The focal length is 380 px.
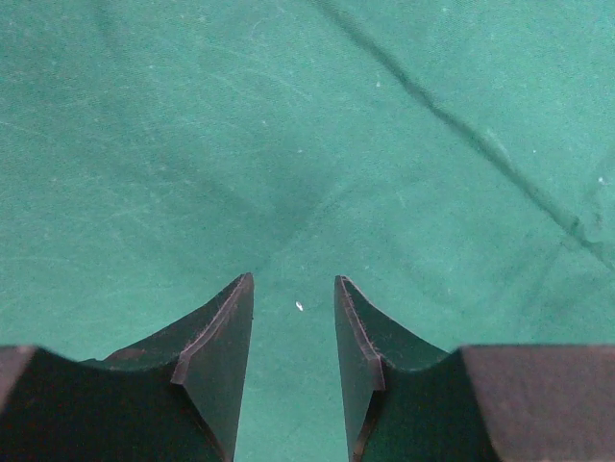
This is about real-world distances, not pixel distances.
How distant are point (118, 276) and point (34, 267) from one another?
1.71 inches

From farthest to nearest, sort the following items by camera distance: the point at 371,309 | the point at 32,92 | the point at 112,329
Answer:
the point at 112,329, the point at 32,92, the point at 371,309

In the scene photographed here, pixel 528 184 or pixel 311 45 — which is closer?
pixel 311 45

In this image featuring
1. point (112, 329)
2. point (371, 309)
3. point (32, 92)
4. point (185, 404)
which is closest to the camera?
point (185, 404)

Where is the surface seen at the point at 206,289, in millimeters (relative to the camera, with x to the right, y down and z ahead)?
(-59, 30, 210)

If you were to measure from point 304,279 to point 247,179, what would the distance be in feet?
0.210

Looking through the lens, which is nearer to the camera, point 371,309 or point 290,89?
point 371,309

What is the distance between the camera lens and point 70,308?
205mm

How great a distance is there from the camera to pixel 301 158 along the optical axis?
19.8 centimetres

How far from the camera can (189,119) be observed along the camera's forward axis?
188 millimetres

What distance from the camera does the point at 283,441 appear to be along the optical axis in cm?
24.1

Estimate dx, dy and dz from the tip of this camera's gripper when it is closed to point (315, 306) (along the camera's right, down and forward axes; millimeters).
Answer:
(10, 22, 70)

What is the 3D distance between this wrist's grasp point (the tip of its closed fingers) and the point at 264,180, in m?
0.071

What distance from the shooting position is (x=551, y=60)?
199 mm

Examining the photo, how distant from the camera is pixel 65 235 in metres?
0.196

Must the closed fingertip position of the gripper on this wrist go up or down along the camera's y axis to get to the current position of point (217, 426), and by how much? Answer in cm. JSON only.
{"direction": "down", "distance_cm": 2.8}

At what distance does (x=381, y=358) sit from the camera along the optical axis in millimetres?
69

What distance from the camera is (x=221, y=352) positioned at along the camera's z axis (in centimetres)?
9.5

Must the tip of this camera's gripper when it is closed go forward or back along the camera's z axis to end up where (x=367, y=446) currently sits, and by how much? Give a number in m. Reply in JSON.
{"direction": "back", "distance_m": 0.076}

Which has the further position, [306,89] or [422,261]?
[422,261]

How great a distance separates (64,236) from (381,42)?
19.2 cm

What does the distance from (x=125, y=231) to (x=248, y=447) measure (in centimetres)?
15.5

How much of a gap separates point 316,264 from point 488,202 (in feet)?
0.343

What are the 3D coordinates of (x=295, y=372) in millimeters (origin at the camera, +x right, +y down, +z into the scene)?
(-9, 83, 229)

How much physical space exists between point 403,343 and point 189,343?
47 millimetres

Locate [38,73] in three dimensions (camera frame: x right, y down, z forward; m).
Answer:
(-0.129, -0.077, 0.176)

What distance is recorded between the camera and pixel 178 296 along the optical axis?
210mm
